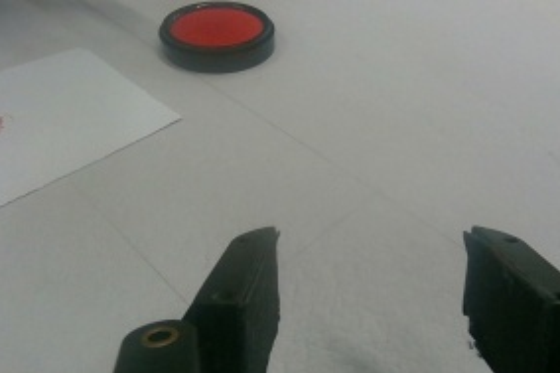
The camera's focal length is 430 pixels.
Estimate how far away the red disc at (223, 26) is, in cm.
25.5
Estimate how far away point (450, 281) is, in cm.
16.2
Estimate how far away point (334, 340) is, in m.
0.14
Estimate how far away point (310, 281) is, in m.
0.16
